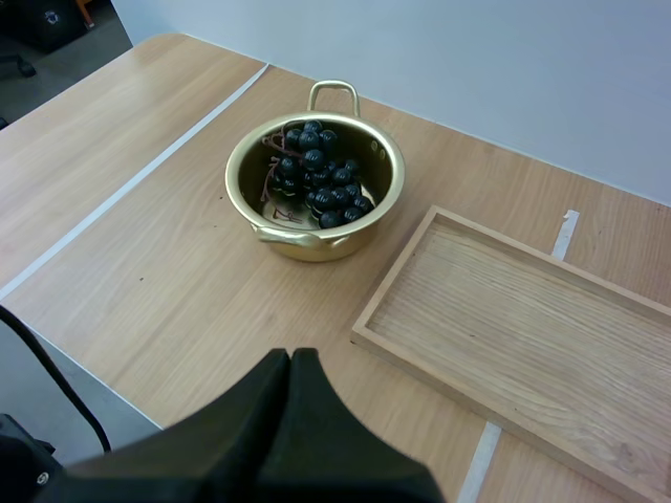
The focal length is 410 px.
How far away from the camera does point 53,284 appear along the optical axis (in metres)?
0.39

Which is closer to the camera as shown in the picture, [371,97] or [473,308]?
[473,308]

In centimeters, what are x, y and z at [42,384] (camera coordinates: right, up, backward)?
(-78.5, -34.2, -106.8)

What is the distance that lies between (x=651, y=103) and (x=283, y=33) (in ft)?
1.41

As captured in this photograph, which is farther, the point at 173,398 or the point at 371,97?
the point at 371,97

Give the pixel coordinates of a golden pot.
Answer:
[314, 186]

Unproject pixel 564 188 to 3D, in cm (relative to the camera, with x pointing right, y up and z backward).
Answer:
(25.3, 7.5, -45.0)

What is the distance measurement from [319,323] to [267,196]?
15.3cm

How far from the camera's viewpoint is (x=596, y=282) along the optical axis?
1.170 ft

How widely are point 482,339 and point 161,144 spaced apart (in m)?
0.43

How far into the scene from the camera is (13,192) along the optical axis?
1.520ft

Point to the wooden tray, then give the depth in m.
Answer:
[524,342], 0.344 m

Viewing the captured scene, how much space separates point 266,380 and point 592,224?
1.439ft

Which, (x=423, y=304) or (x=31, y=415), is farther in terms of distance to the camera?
(x=31, y=415)

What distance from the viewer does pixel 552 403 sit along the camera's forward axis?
31.5cm

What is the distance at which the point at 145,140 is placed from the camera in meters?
0.51

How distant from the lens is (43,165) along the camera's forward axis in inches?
19.21

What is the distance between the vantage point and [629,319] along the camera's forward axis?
35.3cm

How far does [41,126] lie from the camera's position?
528 mm
